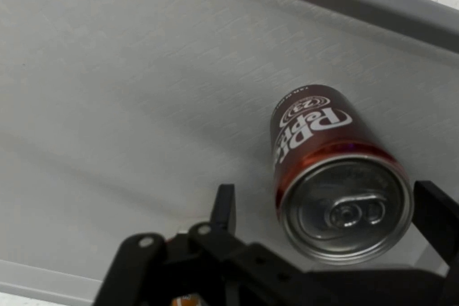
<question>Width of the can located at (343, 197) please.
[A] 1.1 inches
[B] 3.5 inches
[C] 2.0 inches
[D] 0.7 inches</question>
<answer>C</answer>
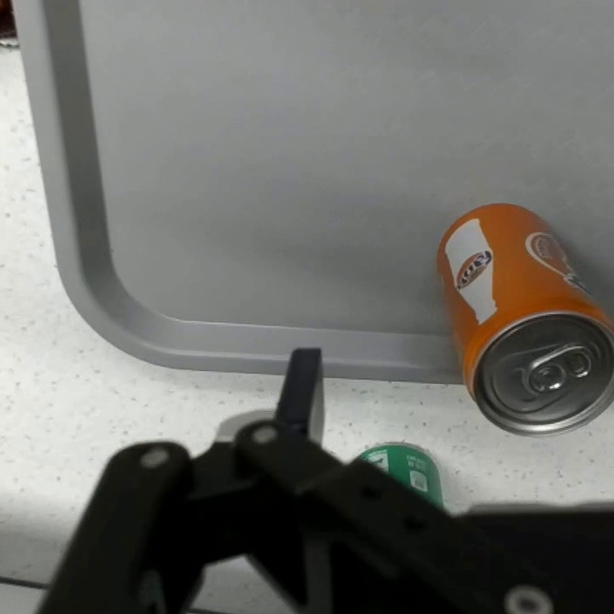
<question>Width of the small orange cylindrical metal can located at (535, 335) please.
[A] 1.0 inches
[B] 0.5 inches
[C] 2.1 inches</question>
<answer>C</answer>
